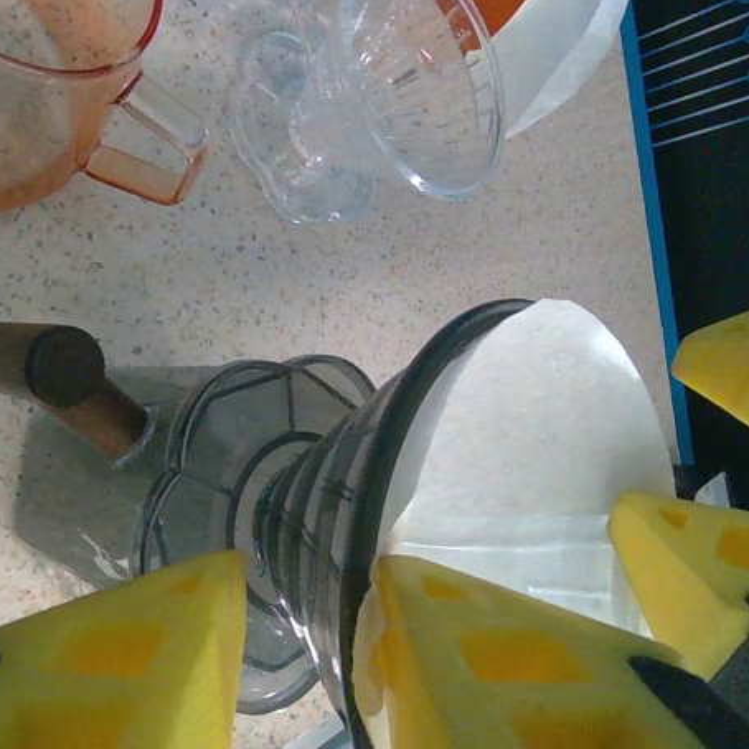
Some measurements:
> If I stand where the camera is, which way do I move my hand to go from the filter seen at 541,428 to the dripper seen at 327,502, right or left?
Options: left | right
left
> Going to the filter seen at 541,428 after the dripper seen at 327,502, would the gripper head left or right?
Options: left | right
right
